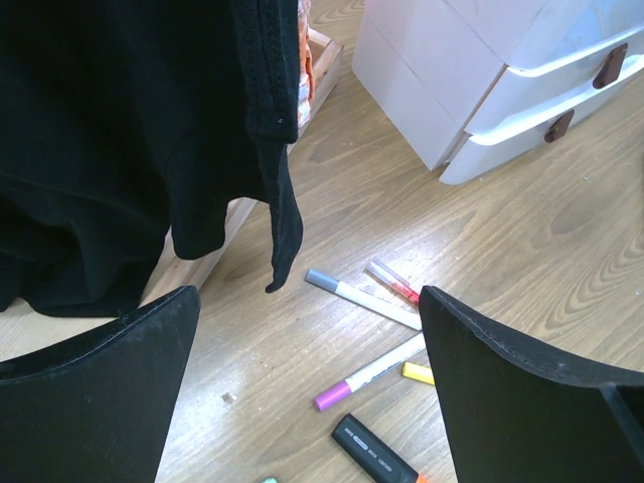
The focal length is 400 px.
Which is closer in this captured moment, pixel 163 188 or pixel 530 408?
pixel 530 408

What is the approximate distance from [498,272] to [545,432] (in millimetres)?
365

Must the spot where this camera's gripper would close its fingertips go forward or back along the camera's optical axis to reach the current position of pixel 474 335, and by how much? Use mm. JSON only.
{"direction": "back", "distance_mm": 53}

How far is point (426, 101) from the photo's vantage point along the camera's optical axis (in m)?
0.39

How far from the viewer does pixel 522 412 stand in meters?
0.07

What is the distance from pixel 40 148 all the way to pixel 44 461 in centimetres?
14.3

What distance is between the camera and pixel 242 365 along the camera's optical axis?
0.34m

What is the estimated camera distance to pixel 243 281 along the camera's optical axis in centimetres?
36.6

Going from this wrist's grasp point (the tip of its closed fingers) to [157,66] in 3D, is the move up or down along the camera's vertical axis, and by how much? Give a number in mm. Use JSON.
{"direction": "up", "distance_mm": 89}

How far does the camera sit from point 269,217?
0.39 meters

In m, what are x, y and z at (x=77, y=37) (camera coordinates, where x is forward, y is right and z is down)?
(0.151, -0.095, -0.081)

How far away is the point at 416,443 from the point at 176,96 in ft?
1.04

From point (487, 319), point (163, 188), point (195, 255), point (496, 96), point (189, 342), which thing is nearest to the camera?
point (487, 319)

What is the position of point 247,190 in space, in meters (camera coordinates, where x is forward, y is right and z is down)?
(0.244, -0.048, -0.034)

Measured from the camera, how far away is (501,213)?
429 millimetres

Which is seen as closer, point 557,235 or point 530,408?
point 530,408

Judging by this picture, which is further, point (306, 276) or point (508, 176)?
point (508, 176)

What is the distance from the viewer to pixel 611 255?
428 millimetres

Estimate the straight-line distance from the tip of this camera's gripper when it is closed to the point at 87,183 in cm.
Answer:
12.8

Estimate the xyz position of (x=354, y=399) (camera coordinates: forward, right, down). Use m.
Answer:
(0.339, 0.026, 0.133)

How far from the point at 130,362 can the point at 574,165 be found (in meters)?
0.52

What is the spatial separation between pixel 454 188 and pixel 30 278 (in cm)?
40.3

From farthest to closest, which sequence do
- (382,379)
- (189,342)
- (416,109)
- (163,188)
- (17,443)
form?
(416,109), (382,379), (163,188), (189,342), (17,443)

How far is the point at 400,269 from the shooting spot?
0.39 m

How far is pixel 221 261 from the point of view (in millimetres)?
370

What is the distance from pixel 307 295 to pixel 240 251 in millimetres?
76

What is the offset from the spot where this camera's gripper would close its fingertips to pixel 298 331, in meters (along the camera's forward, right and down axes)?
(0.206, -0.017, 0.058)
